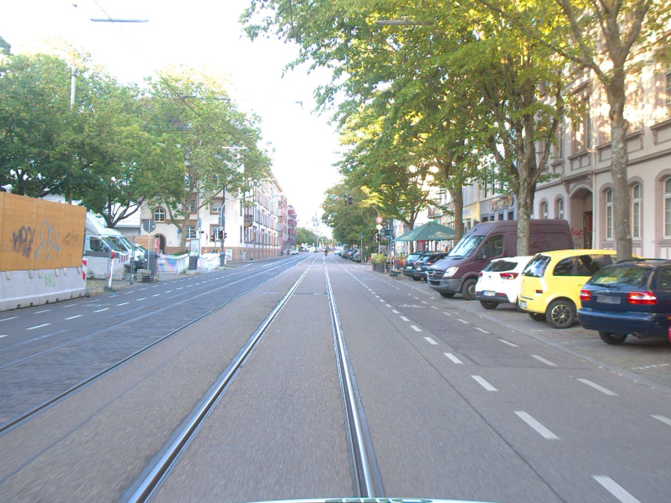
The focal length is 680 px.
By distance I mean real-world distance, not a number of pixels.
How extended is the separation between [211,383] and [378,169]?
40.4m

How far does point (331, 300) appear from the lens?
22.0 metres

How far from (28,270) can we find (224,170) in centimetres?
5533

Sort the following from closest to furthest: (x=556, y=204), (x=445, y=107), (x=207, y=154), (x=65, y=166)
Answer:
(x=445, y=107), (x=65, y=166), (x=556, y=204), (x=207, y=154)

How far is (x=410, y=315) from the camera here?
17.3 metres

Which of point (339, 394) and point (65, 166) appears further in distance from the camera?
point (65, 166)

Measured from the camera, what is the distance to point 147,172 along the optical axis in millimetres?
48499

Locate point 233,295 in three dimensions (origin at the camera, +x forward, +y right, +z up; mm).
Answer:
(23508, -3524, -1446)

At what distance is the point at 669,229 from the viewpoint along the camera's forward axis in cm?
2179

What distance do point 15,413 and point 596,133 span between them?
24756 millimetres

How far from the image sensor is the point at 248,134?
7795 centimetres

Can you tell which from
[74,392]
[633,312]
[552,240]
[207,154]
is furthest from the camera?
[207,154]

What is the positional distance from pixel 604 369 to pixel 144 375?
6301 mm

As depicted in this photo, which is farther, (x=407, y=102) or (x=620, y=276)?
(x=407, y=102)

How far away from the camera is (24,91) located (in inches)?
1123

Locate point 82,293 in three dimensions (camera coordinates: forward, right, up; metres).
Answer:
(23.63, -8.79, -1.38)

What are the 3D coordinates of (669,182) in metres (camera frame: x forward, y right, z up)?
(21.80, 10.82, 2.13)

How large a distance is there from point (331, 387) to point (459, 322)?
8.50 meters

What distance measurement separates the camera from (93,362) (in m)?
9.33

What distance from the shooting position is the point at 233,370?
858 centimetres

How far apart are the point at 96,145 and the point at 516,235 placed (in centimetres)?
1813

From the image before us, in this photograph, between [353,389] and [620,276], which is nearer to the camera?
[353,389]

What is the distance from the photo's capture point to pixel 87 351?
412 inches
